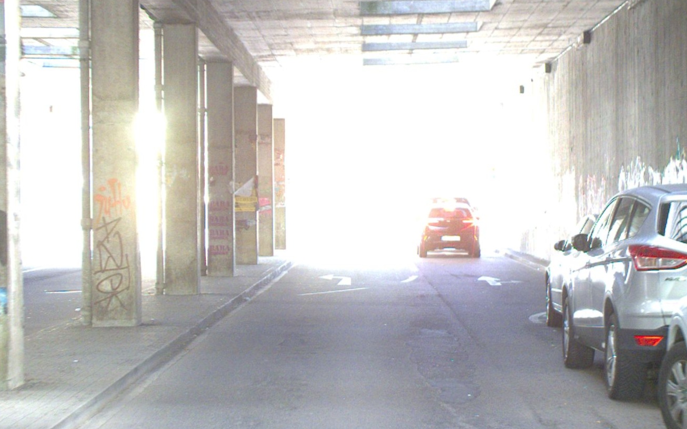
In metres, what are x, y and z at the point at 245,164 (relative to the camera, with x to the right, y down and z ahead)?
(-1.87, -0.94, 34.50)

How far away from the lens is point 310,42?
3680cm

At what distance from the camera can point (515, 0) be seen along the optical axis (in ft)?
101

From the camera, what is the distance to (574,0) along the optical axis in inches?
1209

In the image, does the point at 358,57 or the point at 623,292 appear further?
the point at 358,57

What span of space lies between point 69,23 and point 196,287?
8256mm

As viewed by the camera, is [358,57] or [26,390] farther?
[358,57]

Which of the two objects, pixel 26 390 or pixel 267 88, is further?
pixel 267 88

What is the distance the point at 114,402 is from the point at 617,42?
78.2 ft

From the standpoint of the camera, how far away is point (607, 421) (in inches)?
510

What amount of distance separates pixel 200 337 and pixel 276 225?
29207mm

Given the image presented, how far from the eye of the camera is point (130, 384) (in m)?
14.1

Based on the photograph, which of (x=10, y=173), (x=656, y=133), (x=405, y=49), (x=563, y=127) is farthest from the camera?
(x=563, y=127)

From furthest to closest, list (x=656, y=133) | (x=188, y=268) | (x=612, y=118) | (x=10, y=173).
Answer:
(x=612, y=118) → (x=656, y=133) → (x=188, y=268) → (x=10, y=173)

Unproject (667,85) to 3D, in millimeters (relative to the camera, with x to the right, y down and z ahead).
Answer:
(5159, -2035, 28794)

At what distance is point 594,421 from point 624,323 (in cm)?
145

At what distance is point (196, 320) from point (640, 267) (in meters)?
8.99

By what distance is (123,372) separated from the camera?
15.0 metres

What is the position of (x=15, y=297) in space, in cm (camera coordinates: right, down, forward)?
(-240, 60, 1318)

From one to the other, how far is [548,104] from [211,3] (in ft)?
82.7

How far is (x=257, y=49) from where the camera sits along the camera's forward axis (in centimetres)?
3616

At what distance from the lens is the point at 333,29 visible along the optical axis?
113ft

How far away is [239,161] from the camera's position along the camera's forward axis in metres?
34.5
